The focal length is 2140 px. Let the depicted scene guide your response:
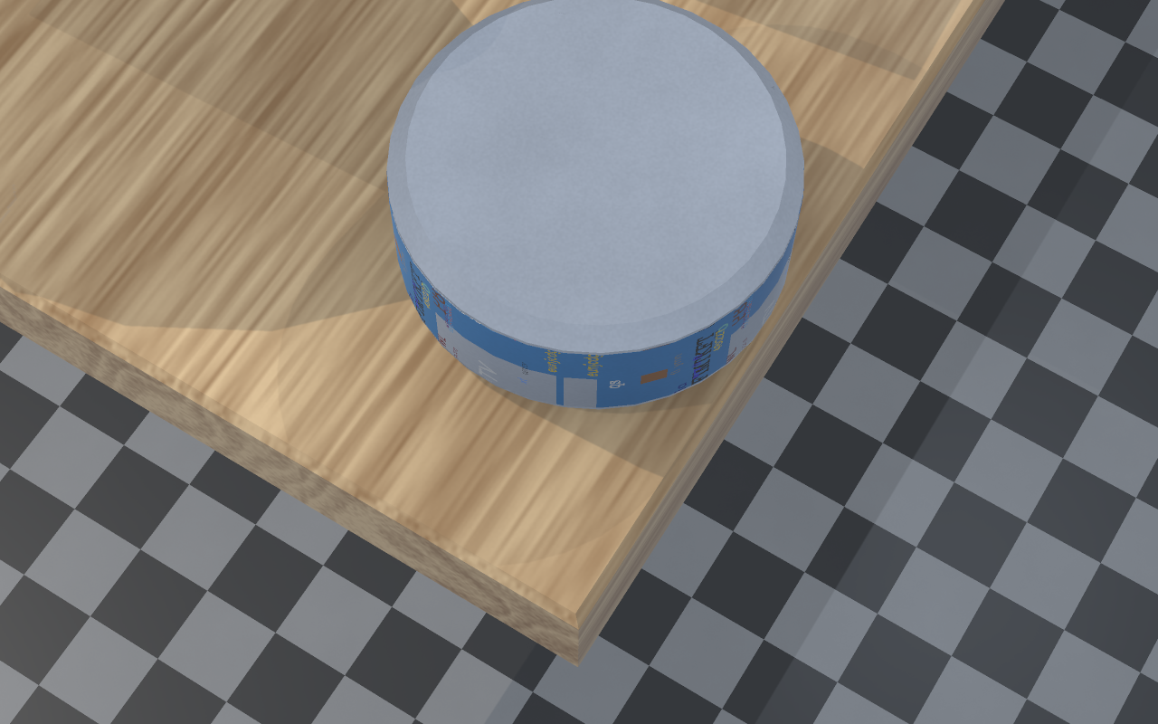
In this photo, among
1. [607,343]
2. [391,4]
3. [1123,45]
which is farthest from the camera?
[1123,45]

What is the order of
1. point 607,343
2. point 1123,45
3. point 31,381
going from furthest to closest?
point 1123,45 → point 31,381 → point 607,343

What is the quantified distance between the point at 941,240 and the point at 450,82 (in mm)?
863

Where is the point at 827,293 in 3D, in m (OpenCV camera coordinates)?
(0.145, -0.040, 1.251)

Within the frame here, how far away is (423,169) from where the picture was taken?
1.410 ft

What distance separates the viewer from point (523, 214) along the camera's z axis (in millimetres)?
426

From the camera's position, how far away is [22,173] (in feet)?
1.54

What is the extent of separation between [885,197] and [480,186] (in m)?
0.88

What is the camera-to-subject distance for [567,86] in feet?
1.44

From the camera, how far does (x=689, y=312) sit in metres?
0.42

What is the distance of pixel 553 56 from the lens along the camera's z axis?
44.1cm

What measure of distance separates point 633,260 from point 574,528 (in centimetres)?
5.7

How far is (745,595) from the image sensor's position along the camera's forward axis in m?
1.17

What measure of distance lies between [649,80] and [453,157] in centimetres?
4.4

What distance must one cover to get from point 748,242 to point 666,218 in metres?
0.02

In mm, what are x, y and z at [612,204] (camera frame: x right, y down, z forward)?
(7, -32, 427)

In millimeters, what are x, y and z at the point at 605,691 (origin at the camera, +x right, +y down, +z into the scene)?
(14, 177, 1147)

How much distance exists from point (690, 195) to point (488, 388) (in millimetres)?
60

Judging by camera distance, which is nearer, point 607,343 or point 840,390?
point 607,343

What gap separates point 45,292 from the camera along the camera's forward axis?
1.498 ft

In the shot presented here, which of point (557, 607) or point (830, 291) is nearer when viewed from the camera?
point (557, 607)

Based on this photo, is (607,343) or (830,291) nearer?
(607,343)

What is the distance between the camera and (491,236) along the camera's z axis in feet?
1.39
